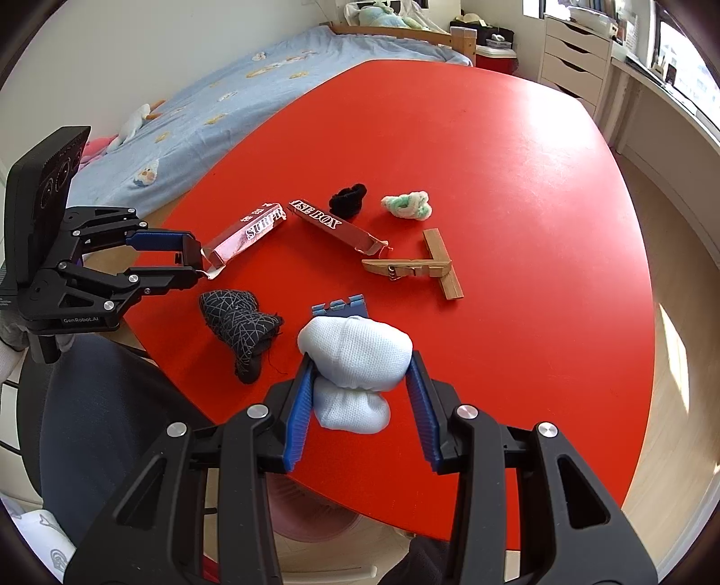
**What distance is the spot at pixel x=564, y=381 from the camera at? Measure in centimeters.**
13.3 cm

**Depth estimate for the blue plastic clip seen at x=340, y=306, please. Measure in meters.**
0.162 m

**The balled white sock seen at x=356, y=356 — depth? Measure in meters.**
0.100 m

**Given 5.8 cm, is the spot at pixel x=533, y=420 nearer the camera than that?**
no

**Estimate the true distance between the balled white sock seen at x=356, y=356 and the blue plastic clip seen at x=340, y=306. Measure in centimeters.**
6.5 cm

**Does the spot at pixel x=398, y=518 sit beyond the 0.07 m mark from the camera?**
yes

